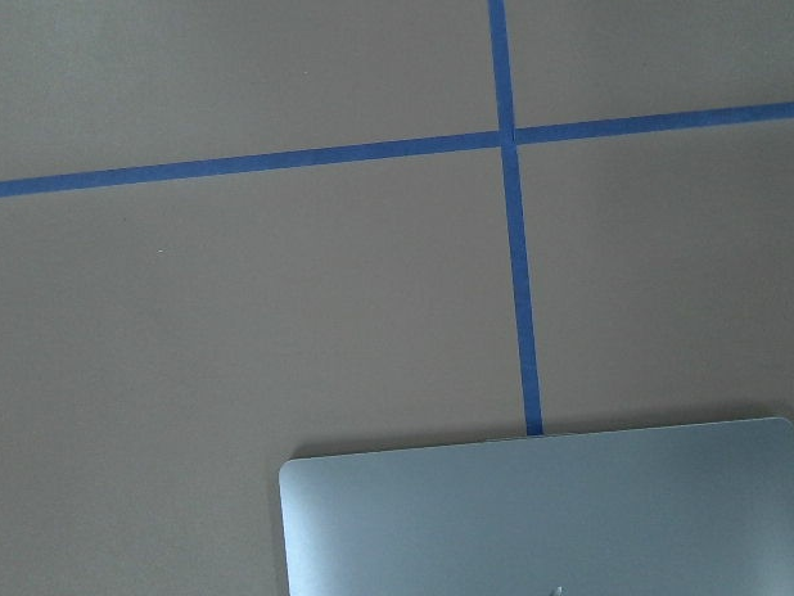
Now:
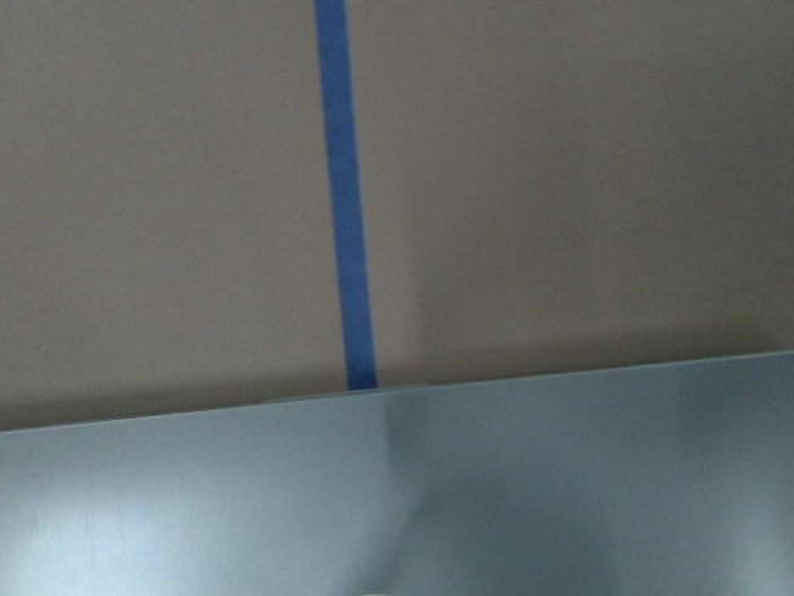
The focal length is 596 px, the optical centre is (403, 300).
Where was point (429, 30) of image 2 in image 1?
[589, 226]
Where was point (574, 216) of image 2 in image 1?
[675, 334]
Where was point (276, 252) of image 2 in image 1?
[496, 350]
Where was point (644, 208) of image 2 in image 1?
[717, 330]
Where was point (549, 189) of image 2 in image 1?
[659, 318]
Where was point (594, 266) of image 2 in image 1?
[687, 364]
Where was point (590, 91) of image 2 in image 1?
[684, 262]
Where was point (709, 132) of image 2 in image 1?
[757, 287]
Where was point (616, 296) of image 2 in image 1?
[700, 382]
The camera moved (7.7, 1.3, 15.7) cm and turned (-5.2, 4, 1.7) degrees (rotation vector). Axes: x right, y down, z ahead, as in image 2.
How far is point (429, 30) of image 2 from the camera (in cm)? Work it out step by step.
In image 1: (589, 226)
Lens distortion: small
With the camera's turn undone = (589, 226) rotated by (5.2, -4, -1.7) degrees = (544, 167)
Parallax in y = 167 − 30 = 137 px
Pixels from centre = 167 − 300 = -133 px
Depth = (focal length × move down − pixels from centre × move ahead) ÷ parallax = (596 × 1.3 − (-133) × 15.7) ÷ 137 = (774.8 − (-2088.1)) ÷ 137 = 2862.9 ÷ 137 = 20.9 cm
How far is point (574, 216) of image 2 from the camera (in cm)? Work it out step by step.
In image 1: (675, 334)
Lens distortion: small
With the camera's turn undone = (675, 334) rotated by (5.2, -4, -1.7) degrees = (626, 272)
Parallax in y = 272 − 216 = 56 px
Pixels from centre = 272 − 300 = -28 px
Depth = (focal length × move down − pixels from centre × move ahead) ÷ parallax = (596 × 1.3 − (-28) × 15.7) ÷ 56 = (774.8 − (-439.6)) ÷ 56 = 1214.4 ÷ 56 = 21.7 cm
